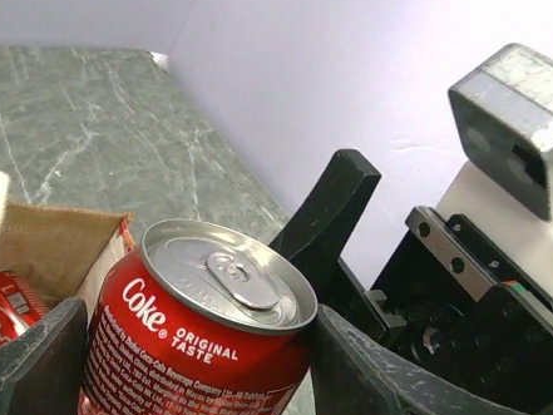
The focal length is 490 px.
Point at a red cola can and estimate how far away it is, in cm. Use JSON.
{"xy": [200, 355], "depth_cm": 11.3}
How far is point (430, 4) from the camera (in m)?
0.65
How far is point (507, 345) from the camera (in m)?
0.15
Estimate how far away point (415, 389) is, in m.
0.09
